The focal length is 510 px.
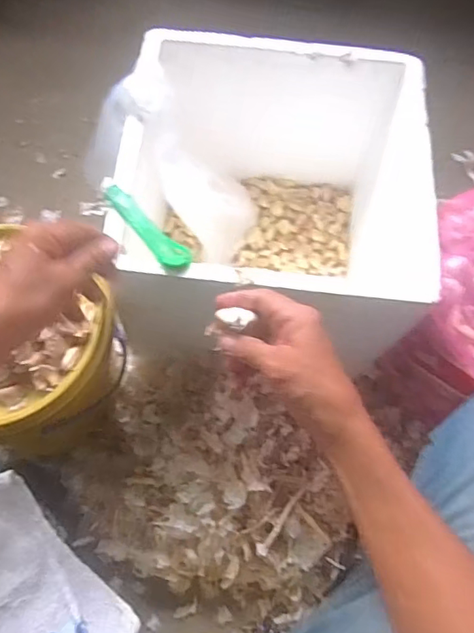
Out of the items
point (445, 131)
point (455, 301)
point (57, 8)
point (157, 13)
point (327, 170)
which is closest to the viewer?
point (455, 301)

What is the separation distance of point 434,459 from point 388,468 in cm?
12.7

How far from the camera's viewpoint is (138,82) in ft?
2.220

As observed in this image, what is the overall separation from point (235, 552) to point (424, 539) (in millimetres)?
431

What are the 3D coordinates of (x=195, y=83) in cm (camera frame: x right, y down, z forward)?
(-6.2, -34.3, 75.7)

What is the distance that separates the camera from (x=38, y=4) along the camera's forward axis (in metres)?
1.367

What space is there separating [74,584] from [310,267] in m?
0.650

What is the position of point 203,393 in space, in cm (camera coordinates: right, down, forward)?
(-5.1, 11.4, 75.4)

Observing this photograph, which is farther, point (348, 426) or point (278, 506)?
point (278, 506)

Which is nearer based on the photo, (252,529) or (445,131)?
(252,529)

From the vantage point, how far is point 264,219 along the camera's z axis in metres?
0.945

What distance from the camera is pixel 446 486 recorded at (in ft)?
1.518

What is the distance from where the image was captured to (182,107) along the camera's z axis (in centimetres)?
77.5

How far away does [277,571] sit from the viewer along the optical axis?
2.472 ft

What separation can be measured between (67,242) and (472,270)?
1.717 ft

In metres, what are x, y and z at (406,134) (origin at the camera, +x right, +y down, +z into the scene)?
(0.232, -0.250, 0.727)

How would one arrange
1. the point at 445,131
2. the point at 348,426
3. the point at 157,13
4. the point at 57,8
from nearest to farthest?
the point at 348,426, the point at 57,8, the point at 157,13, the point at 445,131

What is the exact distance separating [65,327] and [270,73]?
479mm

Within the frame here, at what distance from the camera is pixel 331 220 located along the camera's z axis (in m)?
0.954

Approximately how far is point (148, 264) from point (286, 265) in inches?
15.69

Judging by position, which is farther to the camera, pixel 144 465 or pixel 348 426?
pixel 144 465

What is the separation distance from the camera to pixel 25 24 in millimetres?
1329

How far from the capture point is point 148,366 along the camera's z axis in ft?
2.906
